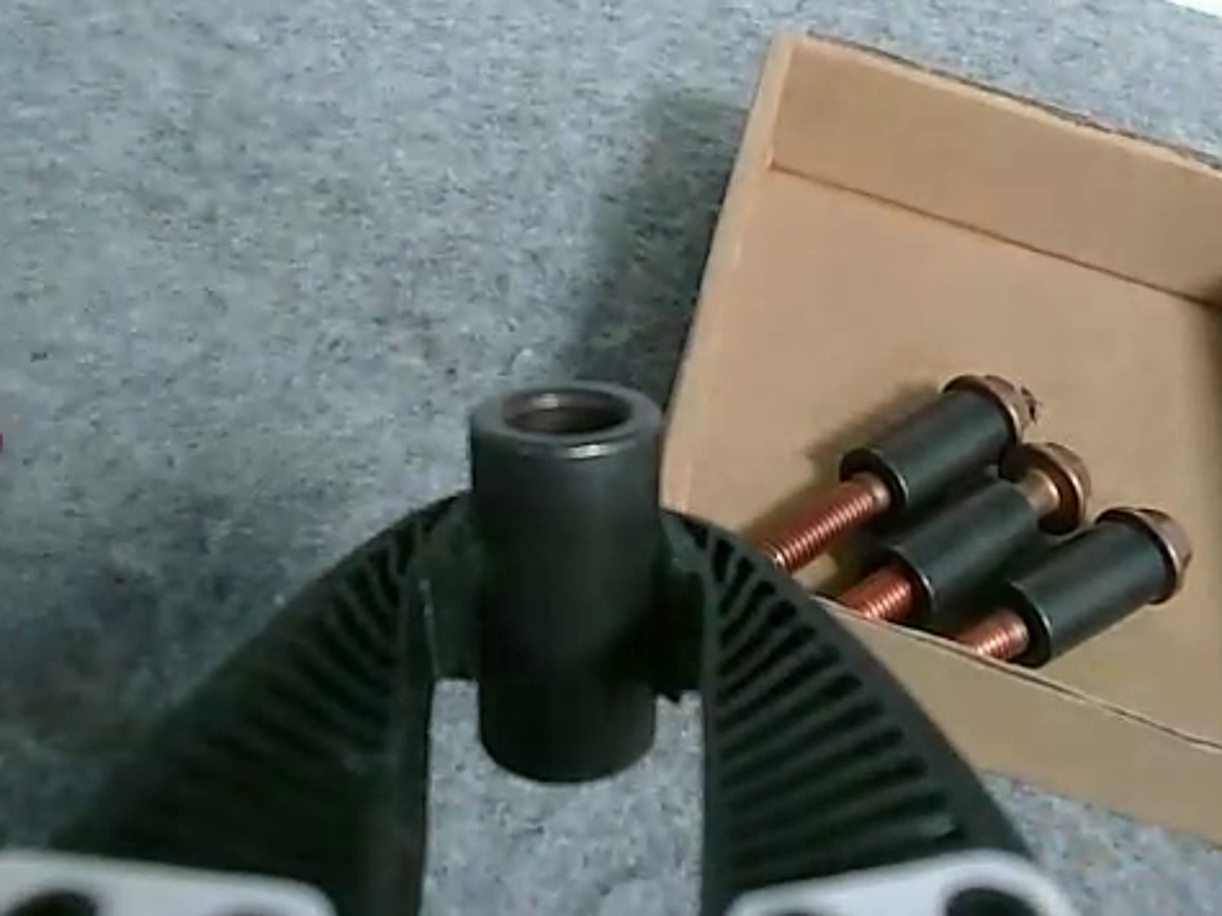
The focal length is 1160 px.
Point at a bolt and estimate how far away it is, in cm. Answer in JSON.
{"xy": [978, 415], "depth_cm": 24.5}
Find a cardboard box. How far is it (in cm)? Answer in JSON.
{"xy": [927, 227], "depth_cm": 31.0}
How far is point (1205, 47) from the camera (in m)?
0.416
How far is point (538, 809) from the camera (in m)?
0.189
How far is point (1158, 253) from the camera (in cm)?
30.5
